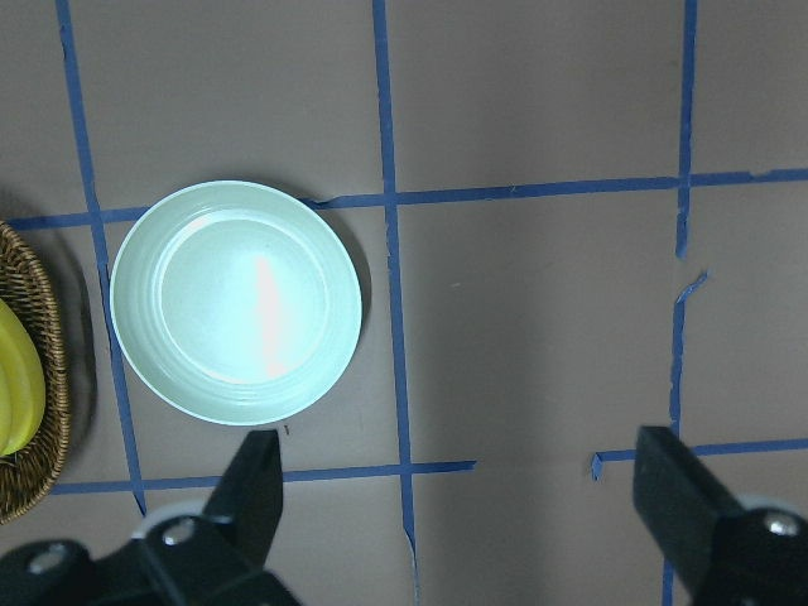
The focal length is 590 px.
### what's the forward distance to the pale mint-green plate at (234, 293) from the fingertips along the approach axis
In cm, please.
32.3

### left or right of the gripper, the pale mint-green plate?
left

